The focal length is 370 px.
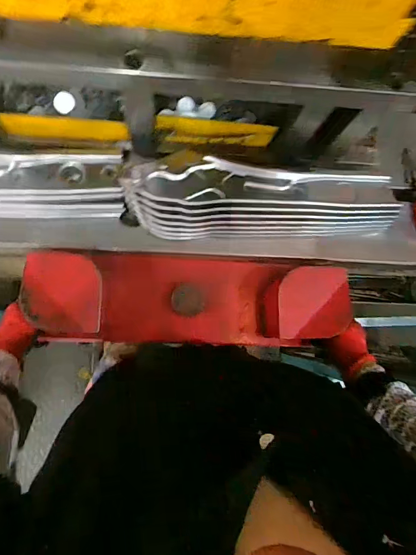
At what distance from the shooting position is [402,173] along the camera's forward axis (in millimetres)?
754

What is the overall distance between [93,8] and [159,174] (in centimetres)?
36.0

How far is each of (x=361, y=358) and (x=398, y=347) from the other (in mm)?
913

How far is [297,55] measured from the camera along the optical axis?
1.653 feet

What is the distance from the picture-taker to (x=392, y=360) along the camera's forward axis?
142.4 centimetres

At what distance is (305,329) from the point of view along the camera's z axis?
25.61 inches

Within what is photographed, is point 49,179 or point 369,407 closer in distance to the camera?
point 369,407

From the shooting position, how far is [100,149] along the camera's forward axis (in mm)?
616

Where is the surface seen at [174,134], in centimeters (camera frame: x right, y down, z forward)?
(-5.5, -23.6, 60.5)

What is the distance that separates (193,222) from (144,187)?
95 millimetres

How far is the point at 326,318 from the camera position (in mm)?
636

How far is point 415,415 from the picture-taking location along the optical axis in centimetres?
47.1

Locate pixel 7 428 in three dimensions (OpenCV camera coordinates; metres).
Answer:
(-0.241, 0.181, 0.434)

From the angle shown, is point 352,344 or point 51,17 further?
point 352,344

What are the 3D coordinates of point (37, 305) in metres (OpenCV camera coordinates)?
(-0.281, 0.046, 0.596)

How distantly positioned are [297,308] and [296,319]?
0.019 m

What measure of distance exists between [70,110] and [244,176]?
29.9cm

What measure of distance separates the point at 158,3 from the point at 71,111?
446 mm

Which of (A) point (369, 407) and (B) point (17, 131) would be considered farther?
(B) point (17, 131)

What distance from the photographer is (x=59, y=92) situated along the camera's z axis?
0.576 m

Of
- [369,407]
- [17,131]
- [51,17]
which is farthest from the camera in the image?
[17,131]

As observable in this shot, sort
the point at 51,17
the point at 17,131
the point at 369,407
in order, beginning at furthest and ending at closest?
1. the point at 17,131
2. the point at 369,407
3. the point at 51,17

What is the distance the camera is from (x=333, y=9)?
0.203 m
